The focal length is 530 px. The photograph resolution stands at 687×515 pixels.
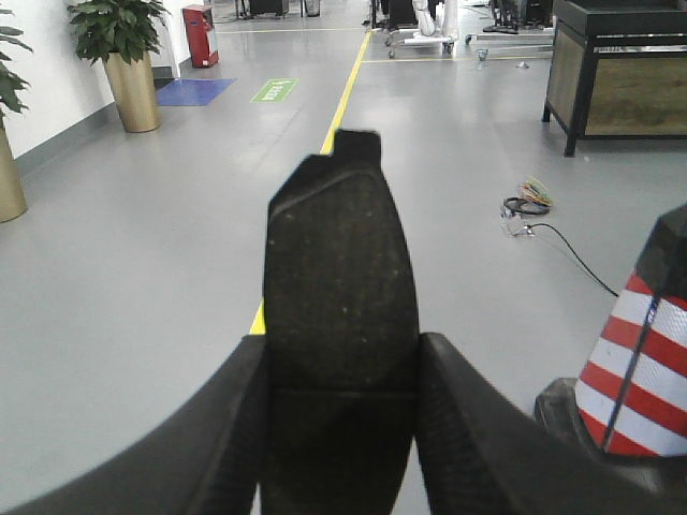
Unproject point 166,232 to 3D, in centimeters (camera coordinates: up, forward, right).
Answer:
(3.8, 240.0, -79.7)

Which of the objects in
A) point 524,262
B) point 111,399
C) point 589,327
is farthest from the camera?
point 524,262

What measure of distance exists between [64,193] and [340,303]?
312.5 centimetres

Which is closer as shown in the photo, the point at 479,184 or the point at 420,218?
the point at 420,218

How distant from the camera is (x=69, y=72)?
11.160ft

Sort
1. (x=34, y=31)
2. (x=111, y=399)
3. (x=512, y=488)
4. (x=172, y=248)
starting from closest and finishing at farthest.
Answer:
1. (x=512, y=488)
2. (x=111, y=399)
3. (x=172, y=248)
4. (x=34, y=31)

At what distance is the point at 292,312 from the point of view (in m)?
0.11

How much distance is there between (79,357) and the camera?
169.7 centimetres

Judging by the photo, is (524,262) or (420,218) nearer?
(524,262)

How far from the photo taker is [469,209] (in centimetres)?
246.9

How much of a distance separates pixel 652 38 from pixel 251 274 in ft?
7.44

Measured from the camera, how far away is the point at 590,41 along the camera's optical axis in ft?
8.76

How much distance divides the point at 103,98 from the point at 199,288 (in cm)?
246.0

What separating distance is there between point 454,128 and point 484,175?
773 mm

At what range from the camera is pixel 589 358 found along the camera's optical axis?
1.28m

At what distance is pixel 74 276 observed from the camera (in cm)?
212.2

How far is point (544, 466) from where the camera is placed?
0.07 metres

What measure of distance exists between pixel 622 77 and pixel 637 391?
2.15 meters

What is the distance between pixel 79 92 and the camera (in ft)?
11.58

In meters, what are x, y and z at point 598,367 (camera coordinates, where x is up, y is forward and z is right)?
(-0.295, 1.237, 0.593)

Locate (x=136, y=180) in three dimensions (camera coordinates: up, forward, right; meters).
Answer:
(0.334, 2.954, -1.146)

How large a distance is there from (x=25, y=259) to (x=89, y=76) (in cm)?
185.4

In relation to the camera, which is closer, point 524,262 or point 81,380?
point 81,380
